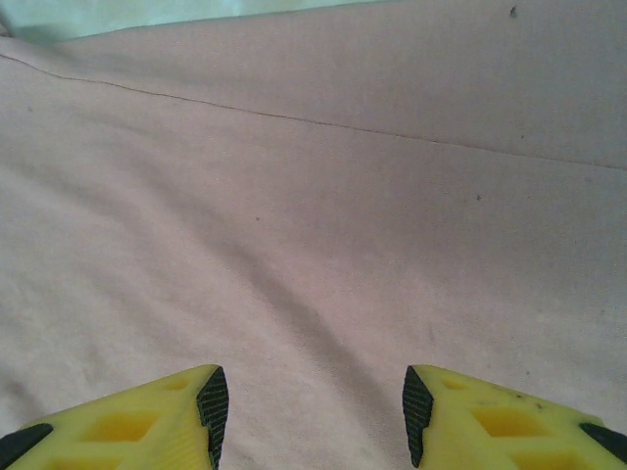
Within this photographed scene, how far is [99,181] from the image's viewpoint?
202mm

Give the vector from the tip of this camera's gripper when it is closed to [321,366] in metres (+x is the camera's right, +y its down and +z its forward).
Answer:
(0.003, 0.019, 0.071)

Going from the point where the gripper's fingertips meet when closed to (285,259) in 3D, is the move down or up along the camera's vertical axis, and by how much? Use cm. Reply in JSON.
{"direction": "up", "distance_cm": 2.6}

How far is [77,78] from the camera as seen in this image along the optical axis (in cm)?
20.8

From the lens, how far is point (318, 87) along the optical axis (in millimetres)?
170

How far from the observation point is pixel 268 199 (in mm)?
175

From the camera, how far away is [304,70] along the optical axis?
17.2 cm

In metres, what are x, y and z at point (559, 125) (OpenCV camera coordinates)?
(0.092, -0.043, 0.143)

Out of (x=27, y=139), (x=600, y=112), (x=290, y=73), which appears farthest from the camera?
(x=27, y=139)

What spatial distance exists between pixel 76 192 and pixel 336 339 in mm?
159

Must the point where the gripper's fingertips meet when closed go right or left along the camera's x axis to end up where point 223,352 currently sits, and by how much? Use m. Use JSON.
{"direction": "left", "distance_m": 0.042}

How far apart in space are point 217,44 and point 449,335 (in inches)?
6.64

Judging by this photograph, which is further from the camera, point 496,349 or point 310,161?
point 310,161

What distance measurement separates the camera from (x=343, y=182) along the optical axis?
0.17 m

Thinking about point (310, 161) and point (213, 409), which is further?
point (310, 161)

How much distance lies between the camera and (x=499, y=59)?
0.491 feet

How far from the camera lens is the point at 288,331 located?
0.17 metres

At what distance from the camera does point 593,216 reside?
0.14m

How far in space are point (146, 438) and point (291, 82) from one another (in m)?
0.15

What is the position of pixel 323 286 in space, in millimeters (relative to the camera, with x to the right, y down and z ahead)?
(4, 20, 166)

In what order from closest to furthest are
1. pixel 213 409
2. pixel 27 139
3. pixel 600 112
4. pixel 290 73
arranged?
pixel 213 409, pixel 600 112, pixel 290 73, pixel 27 139

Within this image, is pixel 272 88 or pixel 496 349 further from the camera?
pixel 272 88

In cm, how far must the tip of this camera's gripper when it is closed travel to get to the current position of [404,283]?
7.5

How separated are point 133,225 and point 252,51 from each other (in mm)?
103

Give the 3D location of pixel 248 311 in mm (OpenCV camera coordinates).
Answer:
(-30, 33, 175)

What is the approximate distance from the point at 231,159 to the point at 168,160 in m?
0.04

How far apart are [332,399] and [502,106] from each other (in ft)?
0.45
